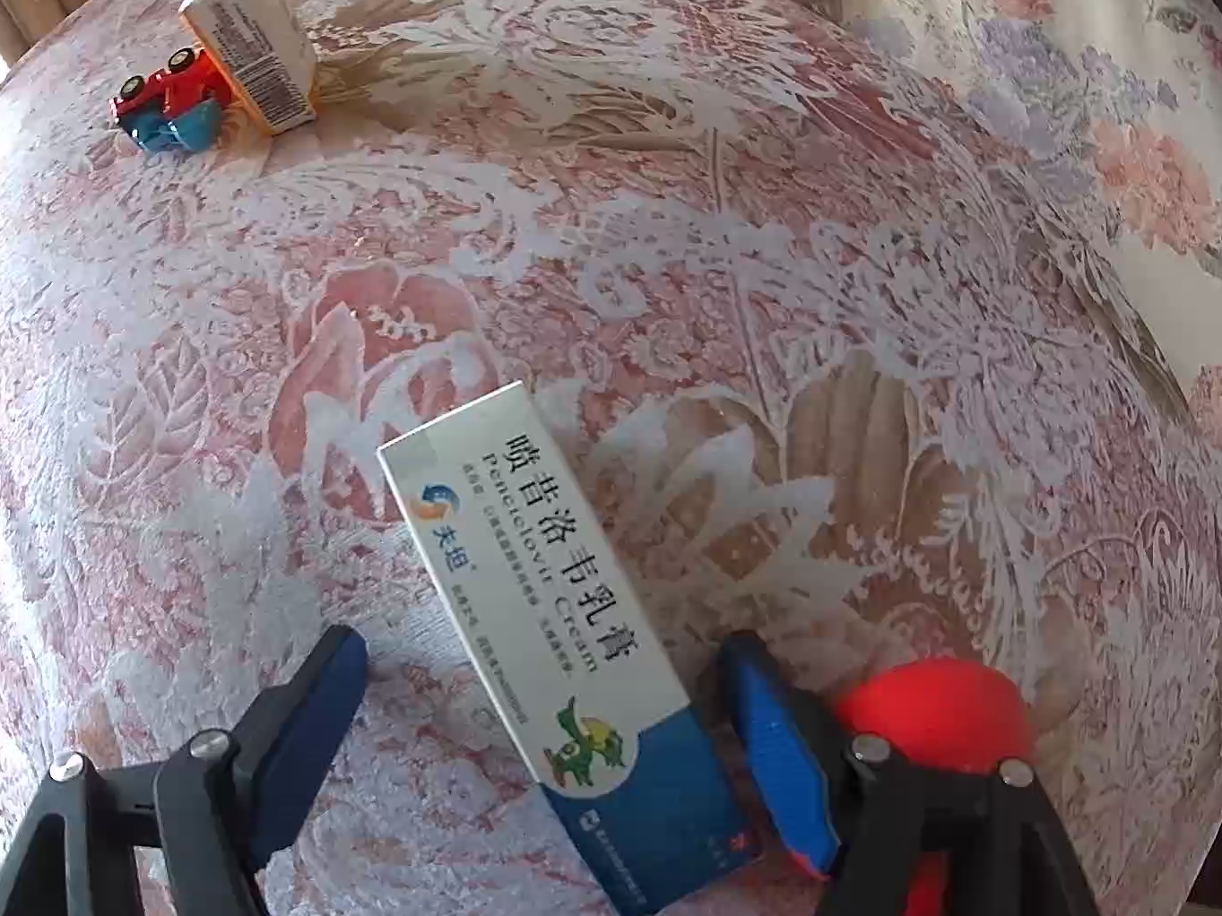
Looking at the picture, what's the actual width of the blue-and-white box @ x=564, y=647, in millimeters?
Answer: Roughly 33 mm
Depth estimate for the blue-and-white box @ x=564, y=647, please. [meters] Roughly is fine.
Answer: Roughly 0.10 m
